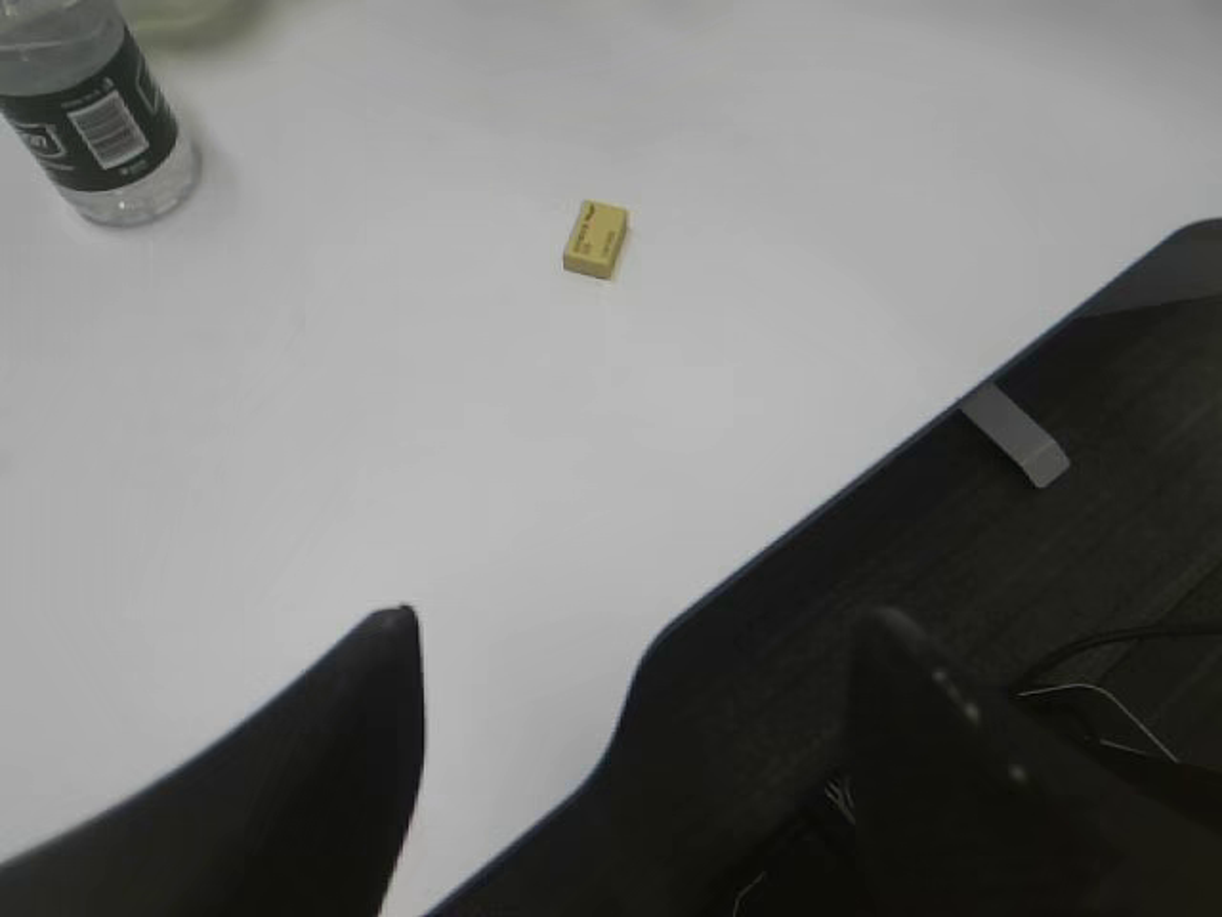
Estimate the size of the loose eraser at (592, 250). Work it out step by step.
Actual size ≈ 3.4 cm
Endpoints: (586, 276), (604, 204)
Size in the image = √((604 - 586)² + (276 - 204)²) = 74 px
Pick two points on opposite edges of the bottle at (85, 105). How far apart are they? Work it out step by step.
Actual size ≈ 5.4 cm
Endpoints: (21, 141), (150, 70)
Size in the image = √((150 - 21)² + (141 - 70)²) = 147 px
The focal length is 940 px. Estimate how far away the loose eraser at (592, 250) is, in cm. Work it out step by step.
Distance from the camera = focal length · actual size / size in the image = 940 · 3.4 / 74 = 43.2 cm
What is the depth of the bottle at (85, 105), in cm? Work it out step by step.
Distance from the camera = focal length · actual size / size in the image = 940 · 5.4 / 147 = 34.5 cm
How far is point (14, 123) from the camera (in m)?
0.352
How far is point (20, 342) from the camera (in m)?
0.382
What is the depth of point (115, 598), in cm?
33.1
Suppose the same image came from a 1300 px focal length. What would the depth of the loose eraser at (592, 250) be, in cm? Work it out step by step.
Distance from the camera = focal length · actual size / size in the image = 1300 · 3.4 / 74 = 59.7 cm
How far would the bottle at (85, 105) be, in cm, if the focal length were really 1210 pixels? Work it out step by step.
Distance from the camera = focal length · actual size / size in the image = 1210 · 5.4 / 147 = 44.4 cm
